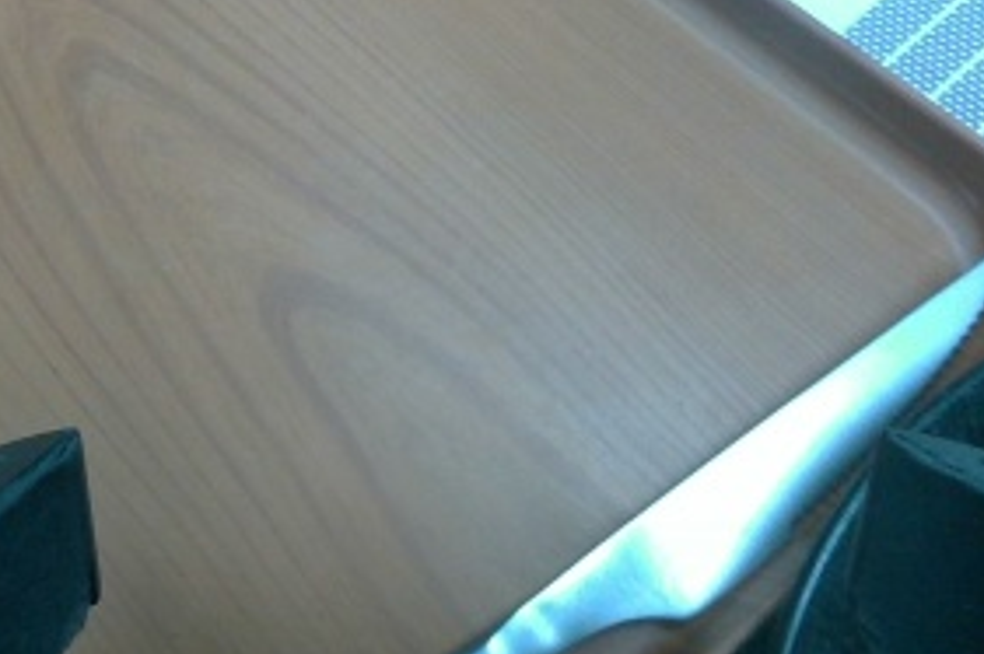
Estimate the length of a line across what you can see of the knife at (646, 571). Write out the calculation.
Physical span ≈ 1.9 cm
Edges: (617, 533), (680, 617)
Span in the image = sqrt((680 - 617)^2 + (617 - 533)^2) = 105 px
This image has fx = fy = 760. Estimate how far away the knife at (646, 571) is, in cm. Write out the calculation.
Depth = focal length * physical span / span in the image = 760 * 1.9 / 105 = 13.8 cm
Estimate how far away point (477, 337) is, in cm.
16.3
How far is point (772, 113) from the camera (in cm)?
16.9
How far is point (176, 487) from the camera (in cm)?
16.3
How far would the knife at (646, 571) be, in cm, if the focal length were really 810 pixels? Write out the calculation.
Depth = focal length * physical span / span in the image = 810 * 1.9 / 105 = 14.7 cm
